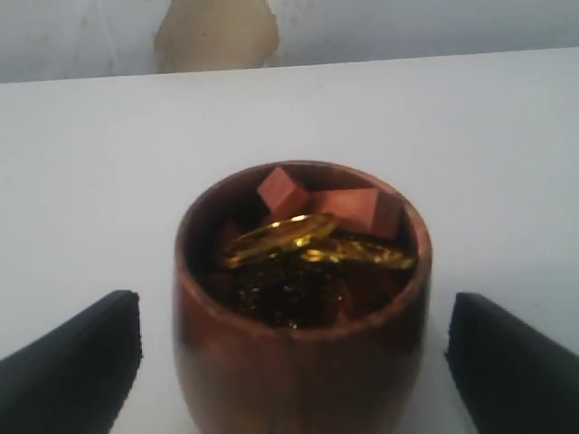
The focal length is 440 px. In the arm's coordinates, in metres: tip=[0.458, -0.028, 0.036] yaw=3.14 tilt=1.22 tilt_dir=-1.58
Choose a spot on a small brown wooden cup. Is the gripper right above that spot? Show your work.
Small brown wooden cup: pixel (303, 363)
Spot straight below the gripper: (287, 411)
Gap right in the image ~ 0.001 m
Gap up in the image ~ -0.021 m (measured parallel to the ground, though from here the point appears above the landing spot)
Image right, in the arm's axes = (cos(yaw), sin(yaw)) = (cos(3.14), sin(3.14)) = (-1.000, 0.002)
Image up, in the arm's axes = (-sin(yaw), cos(yaw)) = (-0.002, -1.000)
Move = gap right * image right + gap up * image up = 0.001 * (-1.000, 0.002) + (-0.021) * (-0.002, -1.000) = (-0.001, 0.021) m
Goal = tip + move = (0.458, -0.028) + (-0.001, 0.021) = (0.457, -0.007) m
Length of the move = sqrt((-0.001)**2 + 0.021**2) = 0.021 m
Lined up (within 0.02 m)? 0.021 >= 0.02, so no
